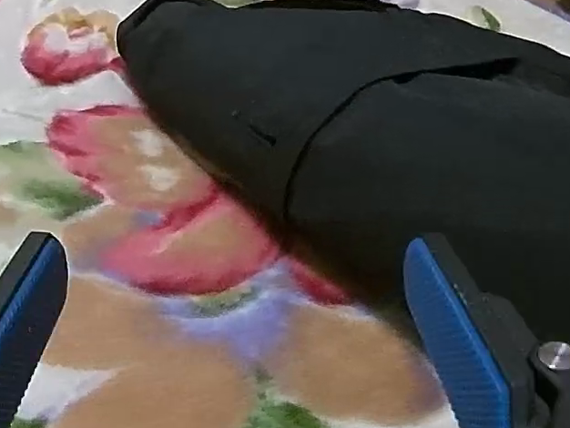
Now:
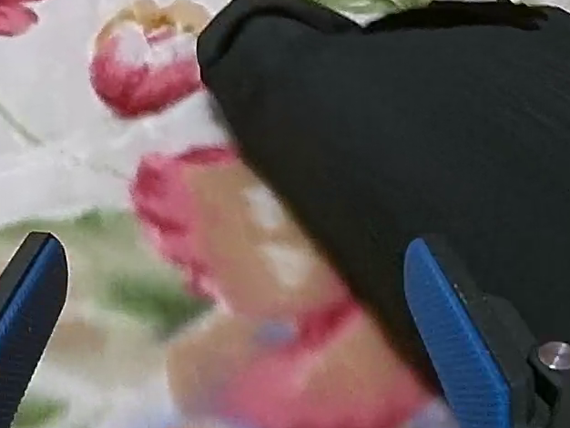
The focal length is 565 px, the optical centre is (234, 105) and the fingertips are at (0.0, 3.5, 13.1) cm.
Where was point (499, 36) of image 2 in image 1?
[353, 16]
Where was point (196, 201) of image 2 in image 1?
[96, 137]
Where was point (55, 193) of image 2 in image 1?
out of view
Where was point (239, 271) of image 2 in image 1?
[123, 180]
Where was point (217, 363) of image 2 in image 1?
[100, 235]
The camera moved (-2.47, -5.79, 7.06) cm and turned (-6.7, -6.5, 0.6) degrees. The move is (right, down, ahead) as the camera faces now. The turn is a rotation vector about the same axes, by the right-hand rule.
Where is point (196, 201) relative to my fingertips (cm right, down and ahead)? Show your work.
Match in image 1: (96, 137)
Lens distortion: small
With the camera's turn undone = (96, 137) rotated by (6.7, 6.5, -0.6) degrees = (162, 72)
Parallax in y = 72 - 201 = -129 px
Pixels from centre = 72 - 105 = -33 px
Depth = (focal length * move down - pixels from centre * move ahead) / parallax = (565 * (-5.79) - (-33) * 7.06) / (-129) = (-3271.35 - (-232.98)) / (-129) = -3038.37 / (-129) = 23.6 cm
Right of the camera = (x - centre x) * depth / focal length = (196 - 234) * 23.6 / 565 = -1.6 cm
Down from the camera = (y - centre y) * depth / focal length = (201 - 105) * 23.6 / 565 = 4.0 cm
From the fingertips = (right, down, depth) - fingertips = (-1.6, 4.0, 23.6) - (0.0, 3.5, 13.1) = (-1.6, 0.5, 10.5) cm
Between the fingers? no
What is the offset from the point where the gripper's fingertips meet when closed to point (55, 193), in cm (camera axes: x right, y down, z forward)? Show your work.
Match in image 1: out of view, so can't triangulate
Depth ~ 23.3 cm
Right of the camera ~ -7.7 cm
Down from the camera ~ 3.8 cm
From the fingertips = (right, down, depth) - fingertips = (-7.7, 3.8, 23.3) - (0.0, 3.5, 13.1) = (-7.7, 0.3, 10.2) cm
Between the fingers? no
